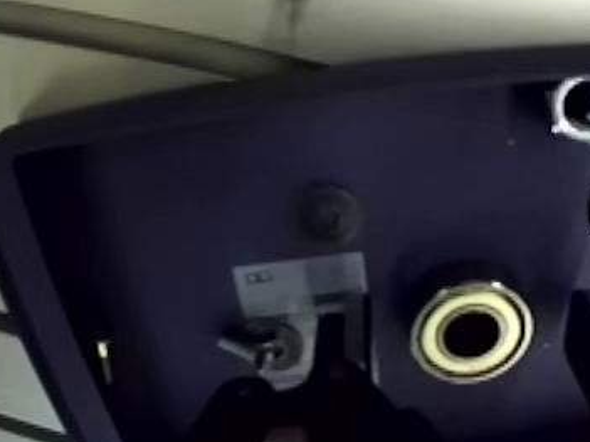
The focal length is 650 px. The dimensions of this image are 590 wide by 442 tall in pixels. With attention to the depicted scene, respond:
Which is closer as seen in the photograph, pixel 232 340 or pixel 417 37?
pixel 417 37

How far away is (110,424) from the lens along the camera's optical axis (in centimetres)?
17.5

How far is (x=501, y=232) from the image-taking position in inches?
6.54

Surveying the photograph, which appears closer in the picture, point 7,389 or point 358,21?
point 358,21

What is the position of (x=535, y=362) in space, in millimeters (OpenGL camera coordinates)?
(72, -43, -183)

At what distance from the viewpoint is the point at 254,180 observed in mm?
164

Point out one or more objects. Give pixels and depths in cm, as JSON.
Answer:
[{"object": "dark matte tray", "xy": [155, 214], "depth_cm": 17.0}, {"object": "round metal bearing", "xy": [471, 331], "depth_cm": 17.3}]

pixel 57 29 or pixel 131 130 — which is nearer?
pixel 131 130

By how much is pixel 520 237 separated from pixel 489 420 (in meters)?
0.065

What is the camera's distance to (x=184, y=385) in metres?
0.194

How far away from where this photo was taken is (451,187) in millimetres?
162

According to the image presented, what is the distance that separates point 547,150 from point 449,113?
0.028 metres

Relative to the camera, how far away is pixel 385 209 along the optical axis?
16.6cm

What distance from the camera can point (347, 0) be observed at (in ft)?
0.489

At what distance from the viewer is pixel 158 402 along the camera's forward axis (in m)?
0.196

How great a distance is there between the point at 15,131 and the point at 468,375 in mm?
138

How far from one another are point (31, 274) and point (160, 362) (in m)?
0.054

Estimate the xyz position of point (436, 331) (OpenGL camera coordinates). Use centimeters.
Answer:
(3.8, -3.0, -16.9)
